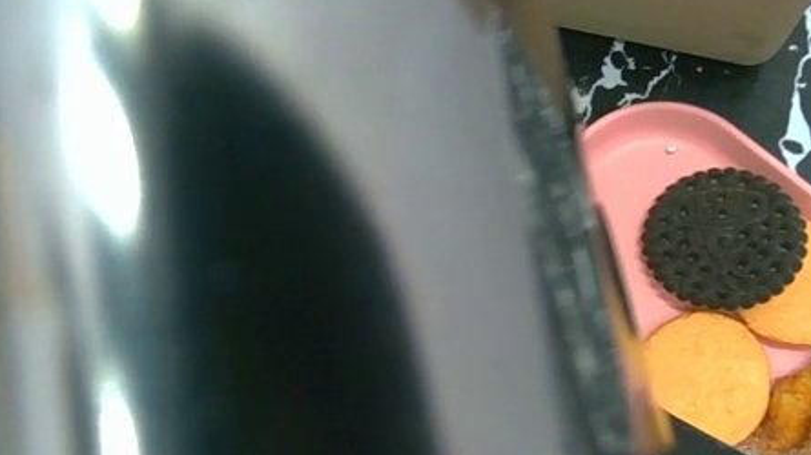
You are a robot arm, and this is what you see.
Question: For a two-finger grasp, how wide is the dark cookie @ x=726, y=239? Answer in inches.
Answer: 1.9 inches

